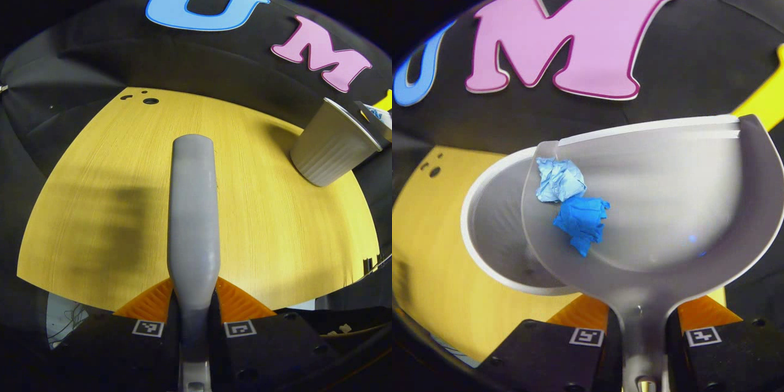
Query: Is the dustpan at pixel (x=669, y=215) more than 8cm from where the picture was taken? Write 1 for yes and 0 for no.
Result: 1
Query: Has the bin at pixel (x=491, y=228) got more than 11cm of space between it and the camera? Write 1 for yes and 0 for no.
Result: 1
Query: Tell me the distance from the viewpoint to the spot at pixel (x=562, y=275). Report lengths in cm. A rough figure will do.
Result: The spot at pixel (x=562, y=275) has a depth from the camera of 12cm.
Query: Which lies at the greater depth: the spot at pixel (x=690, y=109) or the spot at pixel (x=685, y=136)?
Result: Of the pair the spot at pixel (x=690, y=109) and the spot at pixel (x=685, y=136), the one farther out is the spot at pixel (x=690, y=109).
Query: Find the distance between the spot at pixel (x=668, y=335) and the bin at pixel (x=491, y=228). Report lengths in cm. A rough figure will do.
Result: The actual distance between the spot at pixel (x=668, y=335) and the bin at pixel (x=491, y=228) is close to 25cm.
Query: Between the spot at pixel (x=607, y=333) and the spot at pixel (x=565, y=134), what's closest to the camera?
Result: Of the spot at pixel (x=607, y=333) and the spot at pixel (x=565, y=134), the shallower in depth is the spot at pixel (x=607, y=333).
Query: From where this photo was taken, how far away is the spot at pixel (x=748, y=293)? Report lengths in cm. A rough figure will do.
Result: The estimated depth of the spot at pixel (x=748, y=293) from the camera is 56cm.
